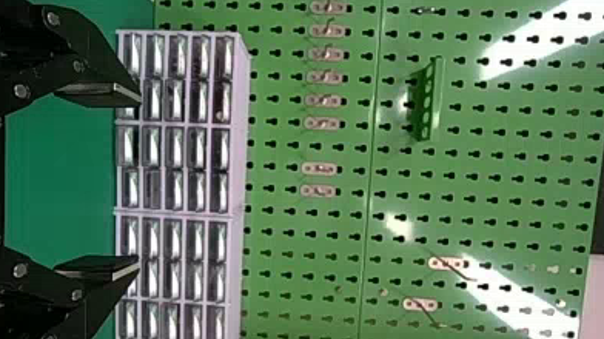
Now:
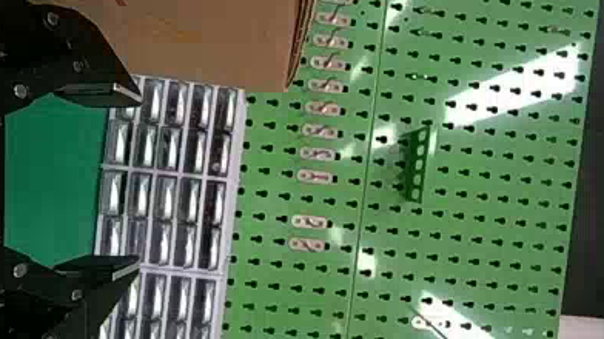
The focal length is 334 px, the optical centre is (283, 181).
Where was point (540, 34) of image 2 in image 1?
out of view
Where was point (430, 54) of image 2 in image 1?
out of view
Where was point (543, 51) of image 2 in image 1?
out of view
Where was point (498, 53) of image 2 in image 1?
out of view
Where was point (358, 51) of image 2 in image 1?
out of view
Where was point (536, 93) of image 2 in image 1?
out of view
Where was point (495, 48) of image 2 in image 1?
out of view
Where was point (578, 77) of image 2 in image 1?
out of view
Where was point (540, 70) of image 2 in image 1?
out of view
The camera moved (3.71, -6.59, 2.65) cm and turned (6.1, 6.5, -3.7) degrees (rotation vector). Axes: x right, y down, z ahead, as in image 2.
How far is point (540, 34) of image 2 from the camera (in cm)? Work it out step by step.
Match in image 1: out of view, so can't triangulate
Estimated depth ≈ 73.6 cm
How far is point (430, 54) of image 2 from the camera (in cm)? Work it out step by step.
Match in image 1: out of view, so can't triangulate
Estimated depth ≈ 73.1 cm
